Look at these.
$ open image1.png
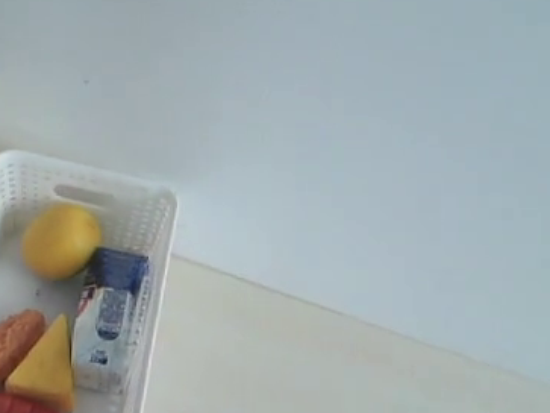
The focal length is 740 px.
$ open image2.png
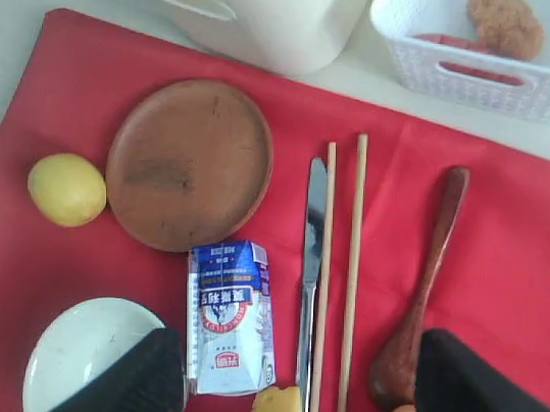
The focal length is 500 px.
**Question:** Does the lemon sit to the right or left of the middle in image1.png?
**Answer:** Left.

